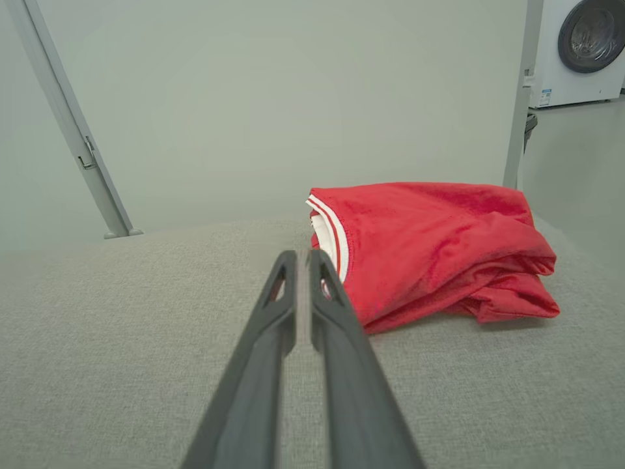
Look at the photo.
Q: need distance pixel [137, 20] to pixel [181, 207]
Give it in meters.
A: ~0.397 meters
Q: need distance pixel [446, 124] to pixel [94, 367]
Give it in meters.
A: ~0.696 meters
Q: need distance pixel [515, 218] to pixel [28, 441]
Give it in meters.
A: ~0.421 meters
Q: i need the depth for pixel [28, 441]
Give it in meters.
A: ~0.211 meters
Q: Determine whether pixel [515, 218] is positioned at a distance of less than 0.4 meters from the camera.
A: yes
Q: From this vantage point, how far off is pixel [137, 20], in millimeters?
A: ~577 millimeters
